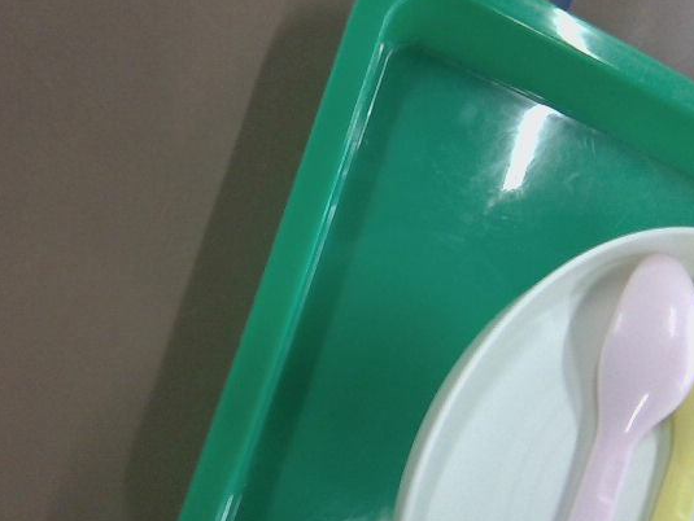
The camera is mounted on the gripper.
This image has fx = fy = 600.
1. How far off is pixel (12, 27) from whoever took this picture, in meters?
About 0.210 meters.
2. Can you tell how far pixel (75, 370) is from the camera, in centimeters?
I'd estimate 22.1 centimeters.
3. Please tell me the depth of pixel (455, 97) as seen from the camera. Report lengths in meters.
Maybe 0.253 meters.
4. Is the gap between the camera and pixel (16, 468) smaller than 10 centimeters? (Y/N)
N
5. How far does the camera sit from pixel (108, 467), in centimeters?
It's roughly 22.5 centimeters from the lens.
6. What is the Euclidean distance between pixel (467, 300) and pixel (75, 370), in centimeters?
Somewhere around 15.8 centimeters.
